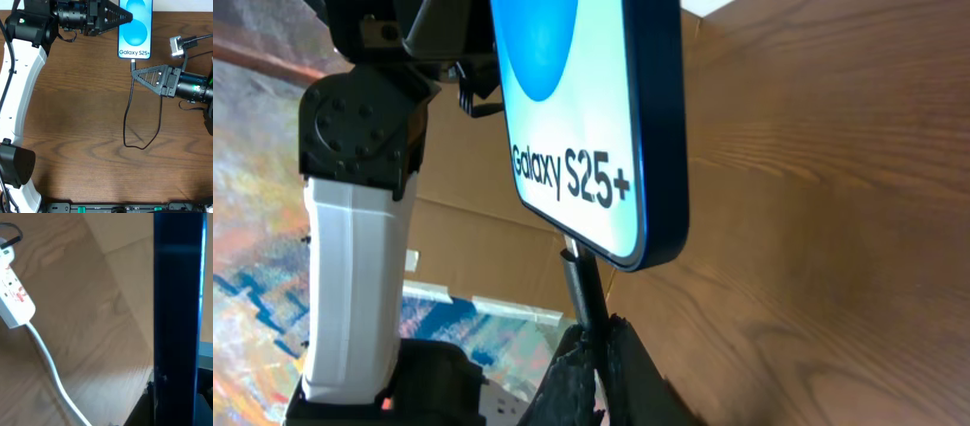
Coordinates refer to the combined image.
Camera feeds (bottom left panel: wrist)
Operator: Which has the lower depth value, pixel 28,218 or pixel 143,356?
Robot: Pixel 28,218
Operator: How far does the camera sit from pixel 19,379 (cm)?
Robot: 58.8 cm
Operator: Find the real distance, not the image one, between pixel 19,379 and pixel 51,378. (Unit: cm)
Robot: 7.6 cm
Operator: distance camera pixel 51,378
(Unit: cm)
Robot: 64.9 cm
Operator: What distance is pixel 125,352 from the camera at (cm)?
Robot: 90.9 cm
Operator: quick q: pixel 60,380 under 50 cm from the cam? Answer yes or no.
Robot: No
